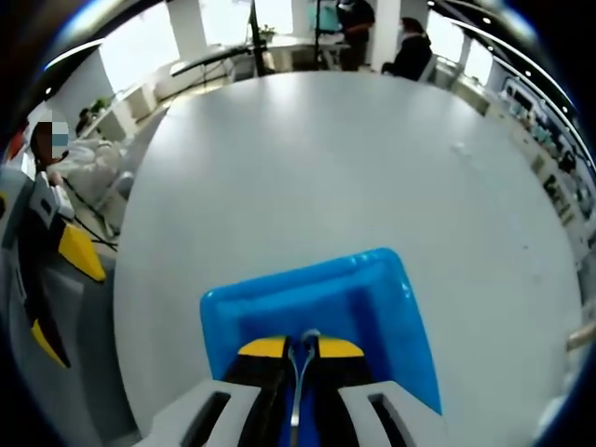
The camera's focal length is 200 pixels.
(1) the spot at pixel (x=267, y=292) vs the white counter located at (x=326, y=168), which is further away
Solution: the white counter located at (x=326, y=168)
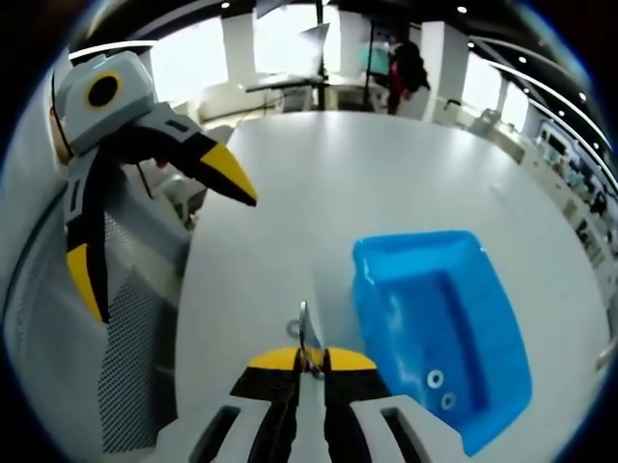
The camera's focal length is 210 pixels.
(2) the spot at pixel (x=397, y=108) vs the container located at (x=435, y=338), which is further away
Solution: the spot at pixel (x=397, y=108)
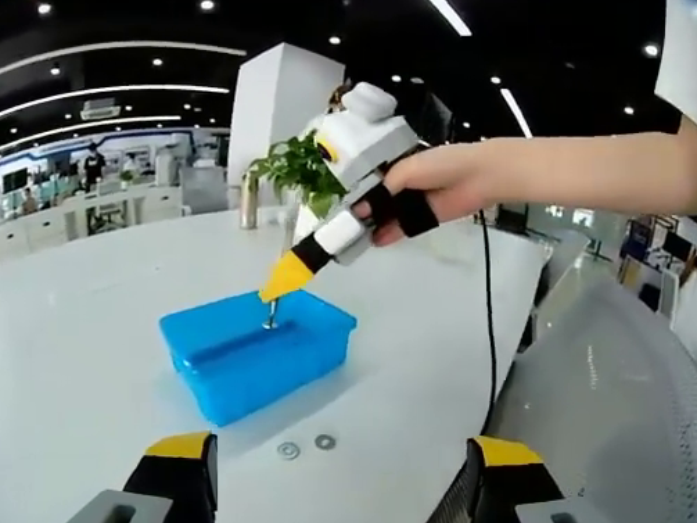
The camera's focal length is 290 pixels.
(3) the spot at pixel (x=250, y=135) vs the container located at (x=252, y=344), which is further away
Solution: the spot at pixel (x=250, y=135)
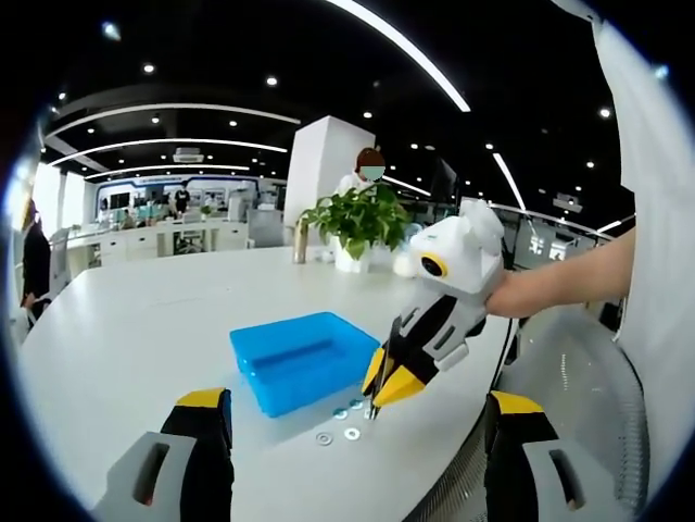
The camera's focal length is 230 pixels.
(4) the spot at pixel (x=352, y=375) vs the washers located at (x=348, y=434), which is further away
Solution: the spot at pixel (x=352, y=375)
